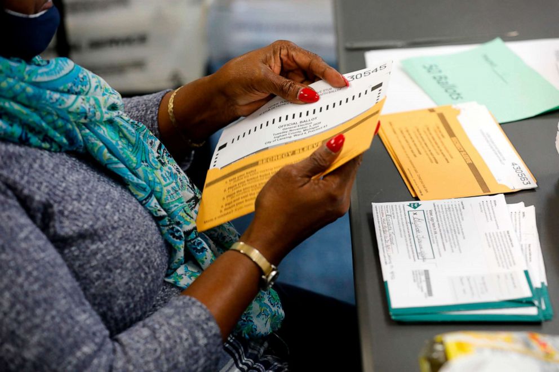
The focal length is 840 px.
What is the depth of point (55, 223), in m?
0.81
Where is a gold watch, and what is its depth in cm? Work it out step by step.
Position in the image: (260, 262)
Edge pixels: (239, 241), (275, 281)
Size in the image = sqrt((275 - 239)**2 + (281 - 241)**2) = 54 px
True size ~ 5.6 cm
Depth = focal length * true size / size in the image = 840 * 5.6 / 54 = 87.1 cm
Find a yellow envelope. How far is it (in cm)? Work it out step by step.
Position in the image: (264, 164)
Edge pixels: (198, 211), (384, 102)
Size in the image = sqrt((384 - 198)**2 + (211 - 102)**2) = 216 px
True size ~ 23.6 cm
Depth = focal length * true size / size in the image = 840 * 23.6 / 216 = 91.8 cm
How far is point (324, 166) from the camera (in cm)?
86.9
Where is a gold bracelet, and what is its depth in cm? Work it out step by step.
Position in the image: (176, 125)
Edge pixels: (171, 93), (192, 148)
Size in the image = sqrt((192 - 171)**2 + (148 - 93)**2) = 59 px
True size ~ 7.8 cm
Depth = focal length * true size / size in the image = 840 * 7.8 / 59 = 111.1 cm
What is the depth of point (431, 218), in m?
0.92
